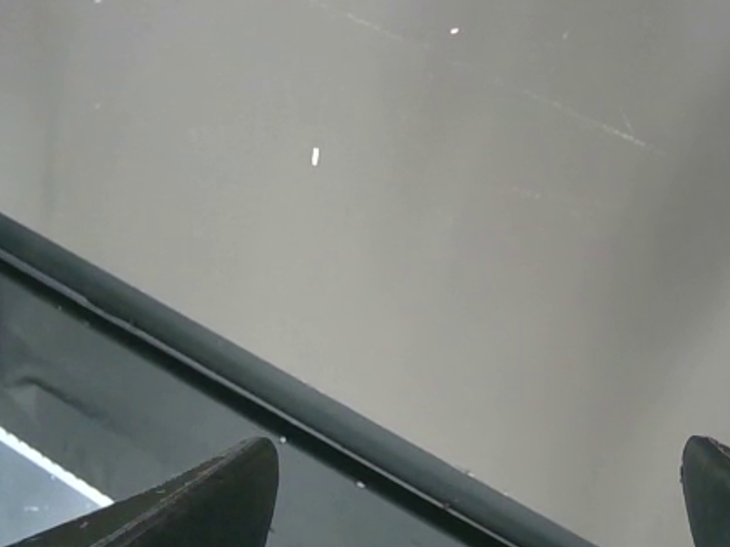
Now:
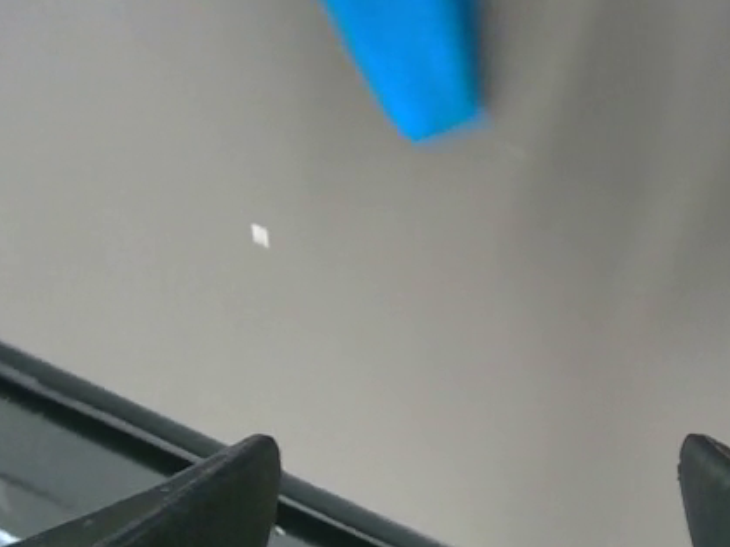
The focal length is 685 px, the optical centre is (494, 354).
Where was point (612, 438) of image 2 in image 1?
[582, 346]
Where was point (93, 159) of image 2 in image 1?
[189, 89]
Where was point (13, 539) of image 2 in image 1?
[29, 451]
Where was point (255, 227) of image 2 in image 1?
[312, 150]
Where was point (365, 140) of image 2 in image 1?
[412, 81]
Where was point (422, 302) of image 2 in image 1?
[439, 219]
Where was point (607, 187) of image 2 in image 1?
[594, 125]
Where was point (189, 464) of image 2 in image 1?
[210, 377]
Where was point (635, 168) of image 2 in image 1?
[616, 110]
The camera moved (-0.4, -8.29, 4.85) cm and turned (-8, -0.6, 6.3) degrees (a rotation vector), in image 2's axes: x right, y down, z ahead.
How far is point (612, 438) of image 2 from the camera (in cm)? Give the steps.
Same point in image 1: (582, 346)
Lens distortion: small
Corrected for the turn = (582, 346) rotated by (8, 0.6, -6.3) degrees = (584, 239)
Shift in y = 239 - 438 = -199 px
Pixels from centre = 239 - 354 = -115 px
Depth = (focal length · move down - pixels from centre · move ahead) / shift = (685 · (-8.29) - (-115) · 4.85) / (-199) = (-5678.65 - (-557.75)) / (-199) = -5120.9 / (-199) = 25.7 cm
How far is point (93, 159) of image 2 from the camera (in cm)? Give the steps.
Same point in image 1: (189, 89)
Lens distortion: small
Corrected for the turn = (189, 89) rotated by (8, 0.6, -6.3) degrees = (144, 12)
Shift in y = 12 - 159 = -147 px
Pixels from centre = 12 - 354 = -342 px
Depth = (focal length · move down - pixels from centre · move ahead) / shift = (685 · (-8.29) - (-342) · 4.85) / (-147) = (-5678.65 - (-1658.7)) / (-147) = -4019.95 / (-147) = 27.3 cm
